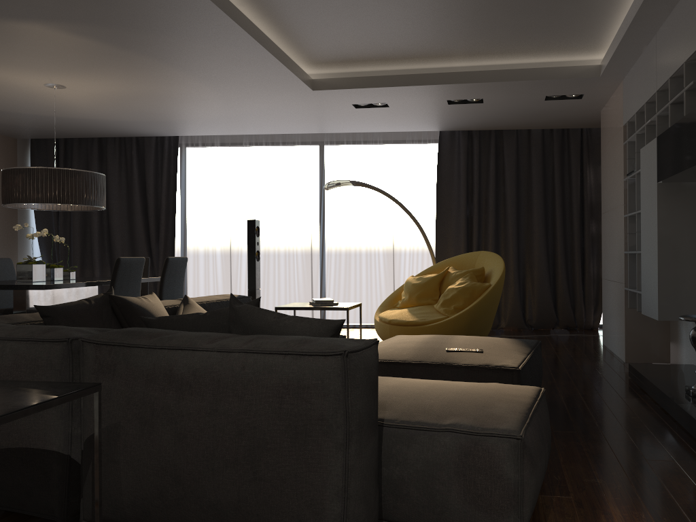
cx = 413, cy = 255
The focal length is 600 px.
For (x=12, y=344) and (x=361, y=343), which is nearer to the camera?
(x=361, y=343)

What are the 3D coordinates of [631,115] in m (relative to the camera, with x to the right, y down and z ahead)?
(1.81, -1.15, 4.95)

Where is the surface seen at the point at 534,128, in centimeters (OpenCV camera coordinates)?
(148, -154, 730)

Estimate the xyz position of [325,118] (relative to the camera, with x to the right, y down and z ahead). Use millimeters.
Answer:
(-989, -1526, 6687)

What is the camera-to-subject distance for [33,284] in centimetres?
457

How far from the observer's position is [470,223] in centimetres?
761

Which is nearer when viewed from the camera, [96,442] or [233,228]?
[96,442]

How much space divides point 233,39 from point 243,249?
416 cm

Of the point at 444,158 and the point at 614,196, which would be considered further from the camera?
the point at 444,158

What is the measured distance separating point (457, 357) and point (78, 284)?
3.39 m

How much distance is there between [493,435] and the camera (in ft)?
6.42

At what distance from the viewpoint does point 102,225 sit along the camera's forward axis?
313 inches

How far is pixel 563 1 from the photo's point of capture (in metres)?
4.08

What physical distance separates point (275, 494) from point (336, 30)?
3.70 meters

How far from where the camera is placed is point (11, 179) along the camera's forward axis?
498 centimetres

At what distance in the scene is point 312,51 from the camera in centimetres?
505

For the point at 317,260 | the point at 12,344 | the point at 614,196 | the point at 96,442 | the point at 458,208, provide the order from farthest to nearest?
the point at 317,260, the point at 458,208, the point at 614,196, the point at 12,344, the point at 96,442

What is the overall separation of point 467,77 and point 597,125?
2.46 metres

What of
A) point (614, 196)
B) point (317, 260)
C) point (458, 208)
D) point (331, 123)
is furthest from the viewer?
point (317, 260)

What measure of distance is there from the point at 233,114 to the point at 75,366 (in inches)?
188

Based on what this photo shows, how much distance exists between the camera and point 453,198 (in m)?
7.56

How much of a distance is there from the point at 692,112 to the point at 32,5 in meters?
3.97

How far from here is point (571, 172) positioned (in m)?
7.40
